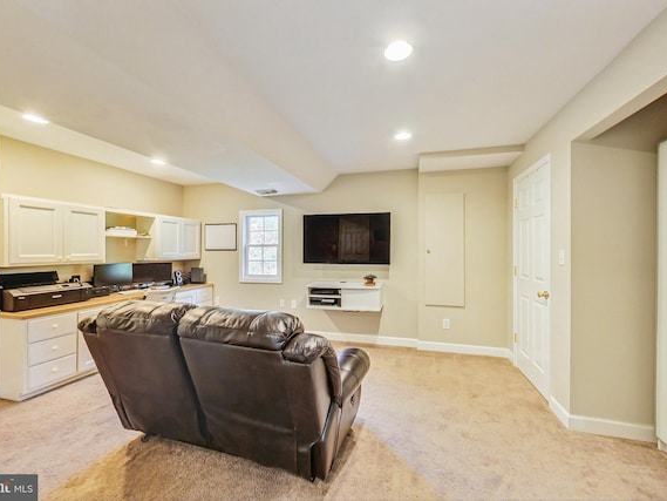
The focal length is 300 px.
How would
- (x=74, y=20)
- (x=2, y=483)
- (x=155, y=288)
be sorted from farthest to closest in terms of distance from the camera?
(x=155, y=288)
(x=2, y=483)
(x=74, y=20)

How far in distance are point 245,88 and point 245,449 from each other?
92.3 inches

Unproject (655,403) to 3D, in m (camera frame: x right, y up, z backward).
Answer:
(2.25, -1.06, -2.13)

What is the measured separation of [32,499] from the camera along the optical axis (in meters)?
1.63

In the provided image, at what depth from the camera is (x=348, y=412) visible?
6.35 ft

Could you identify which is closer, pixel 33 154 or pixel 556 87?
pixel 556 87

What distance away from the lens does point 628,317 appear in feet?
7.18

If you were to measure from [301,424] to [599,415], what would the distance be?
7.43 feet

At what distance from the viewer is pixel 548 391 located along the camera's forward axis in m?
2.68

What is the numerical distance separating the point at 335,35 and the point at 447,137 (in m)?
1.89

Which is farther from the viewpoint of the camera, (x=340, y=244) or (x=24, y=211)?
(x=340, y=244)

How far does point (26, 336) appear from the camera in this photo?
8.95 feet

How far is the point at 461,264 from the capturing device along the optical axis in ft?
13.1

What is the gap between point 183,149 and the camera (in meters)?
2.58

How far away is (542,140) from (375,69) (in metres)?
1.91

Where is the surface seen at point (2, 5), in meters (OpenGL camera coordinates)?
(-1.25, 0.93, -1.14)

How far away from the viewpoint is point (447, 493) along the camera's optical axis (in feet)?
5.49

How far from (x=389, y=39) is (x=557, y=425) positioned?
2966 mm

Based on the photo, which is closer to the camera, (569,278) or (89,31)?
(89,31)

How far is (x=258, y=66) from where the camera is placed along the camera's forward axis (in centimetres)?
191

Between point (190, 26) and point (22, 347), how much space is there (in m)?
3.12

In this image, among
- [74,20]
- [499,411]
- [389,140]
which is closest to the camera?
[74,20]

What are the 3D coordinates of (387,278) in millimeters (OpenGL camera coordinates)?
(775, -407, -4380)
